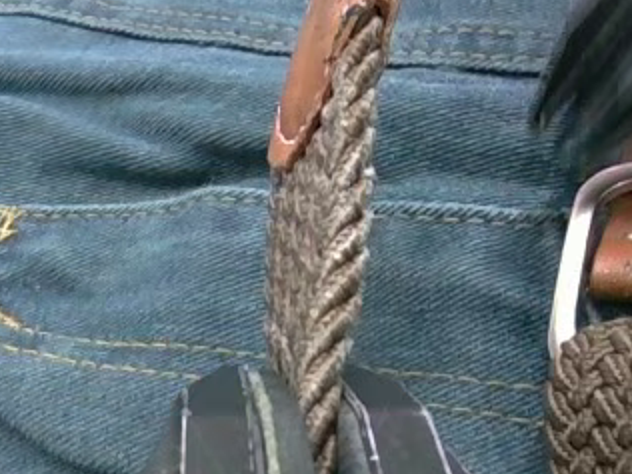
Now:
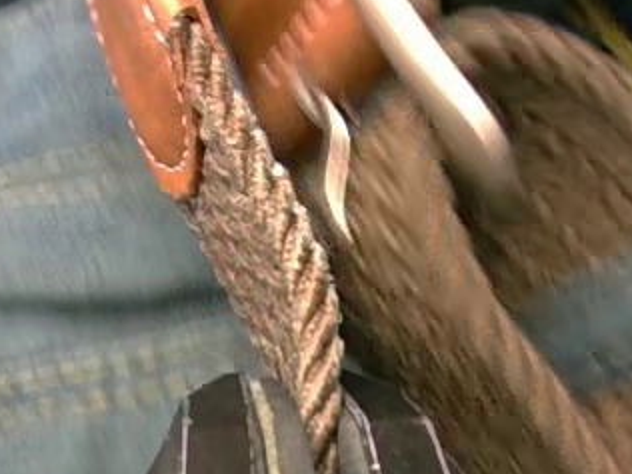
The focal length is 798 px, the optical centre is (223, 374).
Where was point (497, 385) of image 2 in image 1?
moved
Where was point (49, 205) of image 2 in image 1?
[141, 378]
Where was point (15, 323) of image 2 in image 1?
out of view
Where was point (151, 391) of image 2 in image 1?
out of view
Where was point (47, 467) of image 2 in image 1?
out of view
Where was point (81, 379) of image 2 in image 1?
out of view
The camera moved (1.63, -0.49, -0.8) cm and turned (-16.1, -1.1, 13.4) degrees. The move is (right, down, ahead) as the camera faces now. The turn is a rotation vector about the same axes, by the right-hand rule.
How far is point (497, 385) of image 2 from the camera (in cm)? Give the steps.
In image 1: it moved, so can't triangulate
Depth ≈ 8.2 cm
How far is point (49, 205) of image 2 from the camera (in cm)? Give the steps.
In image 1: (141, 378)
Lens distortion: small
Without the rotation = (141, 378) rotated by (16.1, 1.1, -13.4) degrees = (130, 169)
Shift in x = 130 - 49 = 81 px
Pixels from centre = 130 - 223 = -93 px
Depth = (focal length × move right - pixels from centre × move ahead) / shift = (798 × 1.63 - (-93) × (-0.8)) / 81 = (1300.74 - 74.4) / 81 = 1226.34 / 81 = 15.1 cm
